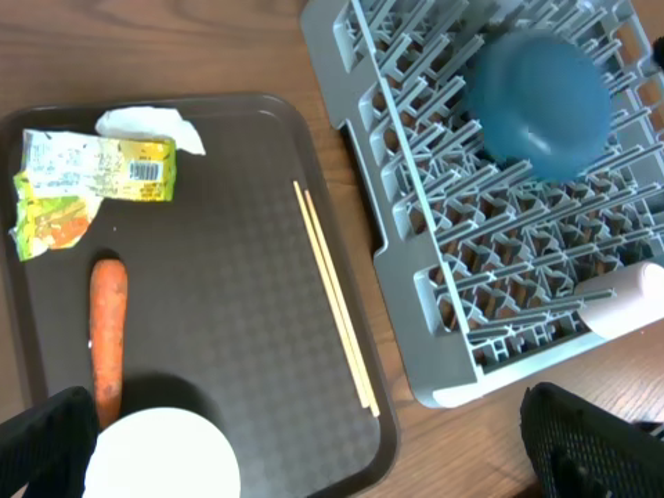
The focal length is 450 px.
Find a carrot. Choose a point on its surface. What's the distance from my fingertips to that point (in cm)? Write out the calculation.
Where the fingertips would meet: pixel (306, 408), depth ≈ 9.5 cm
Carrot: pixel (107, 339), depth ≈ 36.0 cm
Forward = object depth - fingertip depth = 36.0 - 9.5 = 26.5 cm
Right of the fingertips ≈ -16.3 cm
Down from the fingertips ≈ 3.9 cm
Total distance = sqrt(forward^2 + right^2 + down^2) = sqrt(26.5^2 + (-16.3)^2 + 3.9^2) = 31.4 cm
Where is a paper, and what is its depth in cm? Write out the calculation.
Pixel: (148, 127)
Edge pixels: (103, 115), (198, 134)
Span in pixels = sqrt((198 - 103)^2 + (134 - 115)^2) = 97 px
Physical span ≈ 8.6 cm
Distance from the camera = focal length * physical span / span in pixels = 450 * 8.6 / 97 = 39.9 cm
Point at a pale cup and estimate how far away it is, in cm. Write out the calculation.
Pixel: (639, 292)
Edge pixels: (623, 269), (645, 326)
Span in pixels = sqrt((645 - 623)^2 + (326 - 269)^2) = 61 px
Physical span ≈ 7.0 cm
Distance from the camera = focal length * physical span / span in pixels = 450 * 7.0 / 61 = 51.6 cm
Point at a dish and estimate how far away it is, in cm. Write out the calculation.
Pixel: (536, 100)
Edge pixels: (472, 68), (607, 140)
Span in pixels = sqrt((607 - 472)^2 + (140 - 68)^2) = 153 px
Physical span ≈ 18.4 cm
Distance from the camera = focal length * physical span / span in pixels = 450 * 18.4 / 153 = 54.1 cm
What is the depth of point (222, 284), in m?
0.425
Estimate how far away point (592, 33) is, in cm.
67.8
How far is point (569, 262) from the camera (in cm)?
57.7
